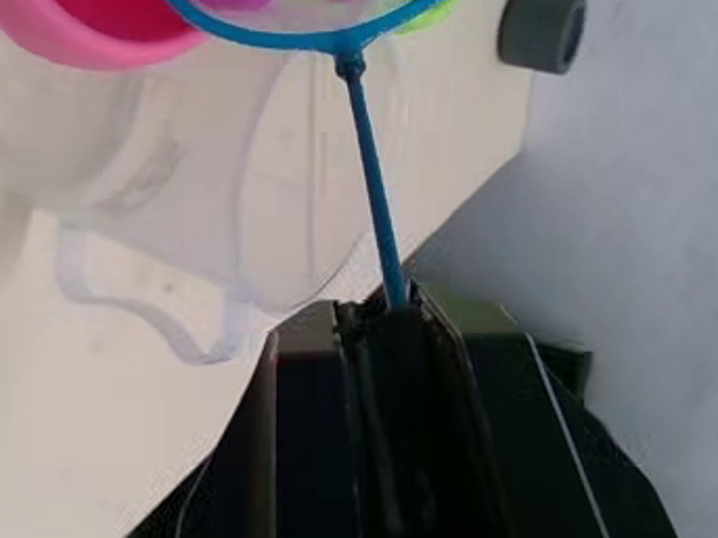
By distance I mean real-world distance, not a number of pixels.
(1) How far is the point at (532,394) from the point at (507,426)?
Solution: 0.4 cm
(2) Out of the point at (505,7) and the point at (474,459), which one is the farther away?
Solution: the point at (505,7)
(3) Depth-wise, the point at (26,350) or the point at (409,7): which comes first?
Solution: the point at (409,7)
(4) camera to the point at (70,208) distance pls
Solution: 27.7 cm
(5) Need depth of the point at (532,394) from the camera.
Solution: 6.7 cm
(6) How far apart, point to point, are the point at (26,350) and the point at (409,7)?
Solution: 20.4 cm
